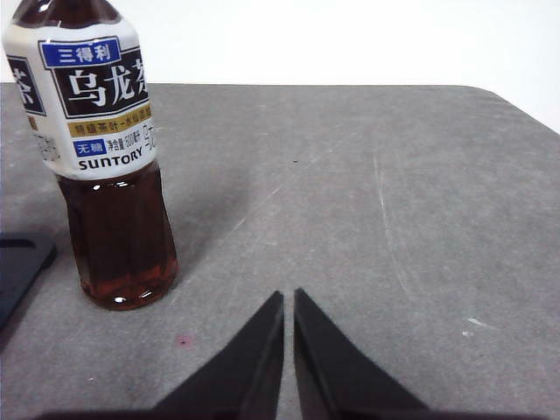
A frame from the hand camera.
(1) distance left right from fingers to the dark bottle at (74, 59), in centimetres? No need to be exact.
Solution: left: 9 cm
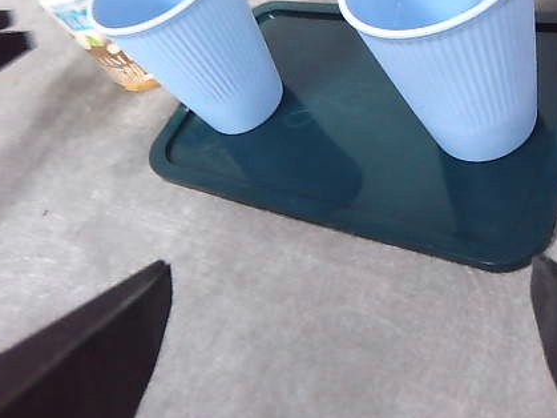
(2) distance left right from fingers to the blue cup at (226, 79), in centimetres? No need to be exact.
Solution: left: 7 cm
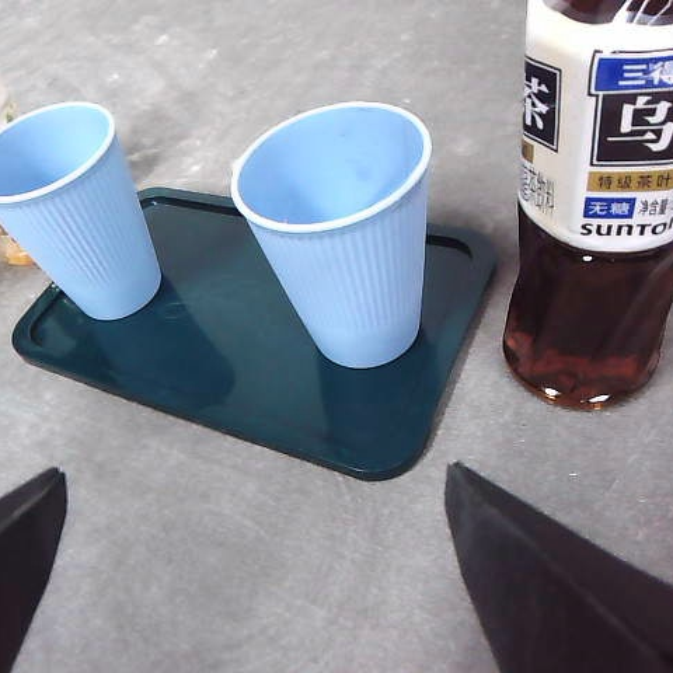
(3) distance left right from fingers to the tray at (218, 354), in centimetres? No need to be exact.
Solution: left: 2 cm
